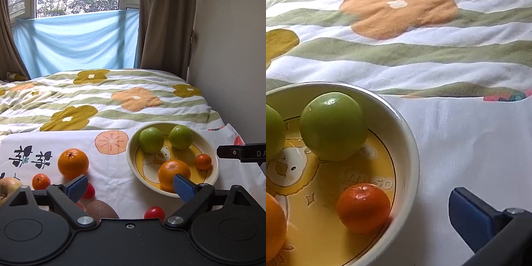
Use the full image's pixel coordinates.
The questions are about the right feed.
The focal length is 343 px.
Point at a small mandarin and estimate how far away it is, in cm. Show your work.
Location: (363, 208)
Edge pixels: (340, 218), (389, 197)
Apparent size = √((389 - 340)² + (218 - 197)²) = 53 px
Real size ≈ 3.7 cm
Distance = focal length · real size / apparent size = 343 · 3.7 / 53 = 23.9 cm
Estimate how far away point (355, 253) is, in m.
0.227
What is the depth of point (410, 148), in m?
0.251
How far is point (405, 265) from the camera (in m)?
0.222
